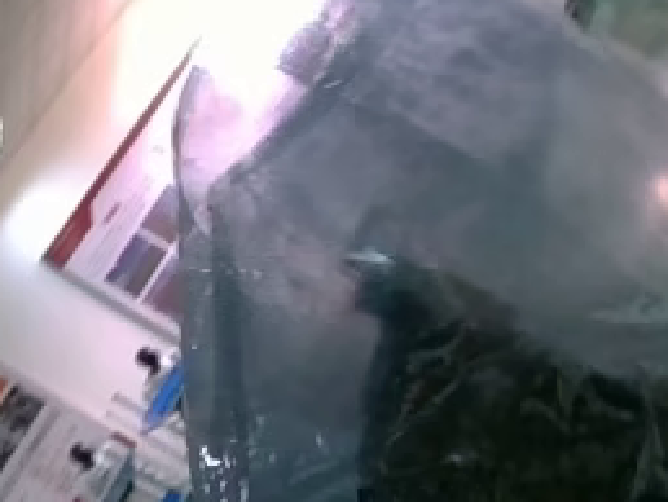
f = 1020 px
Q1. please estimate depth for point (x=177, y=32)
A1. 9.610 m

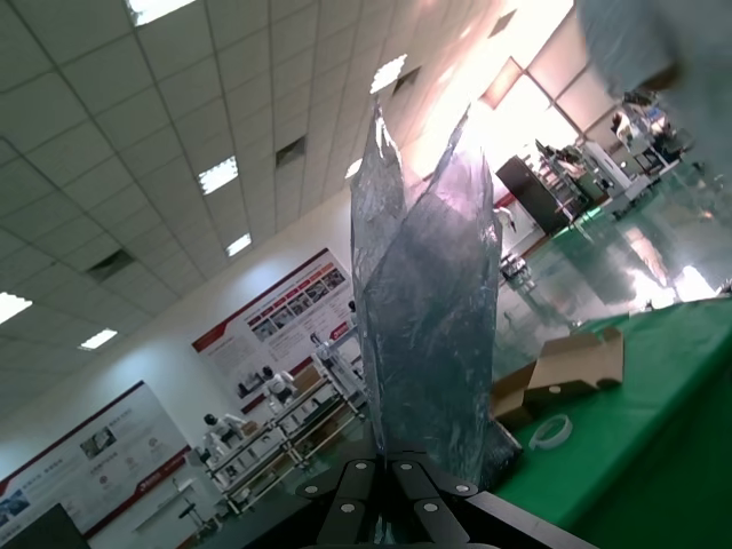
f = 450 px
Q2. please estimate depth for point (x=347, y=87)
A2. 5.854 m

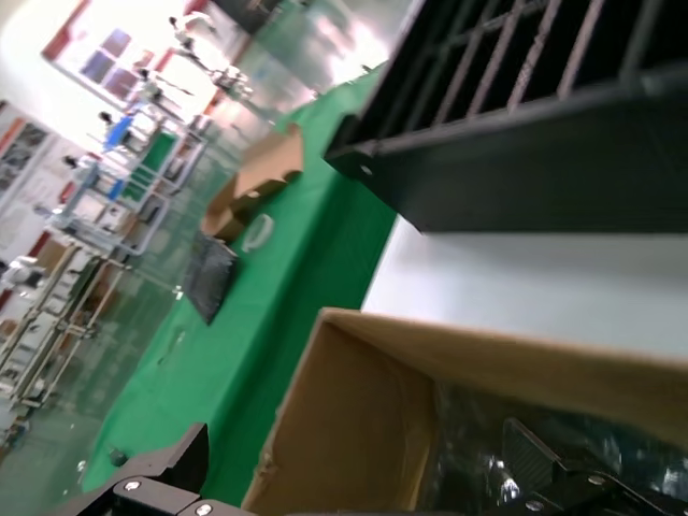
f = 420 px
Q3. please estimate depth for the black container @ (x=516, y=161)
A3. 0.308 m

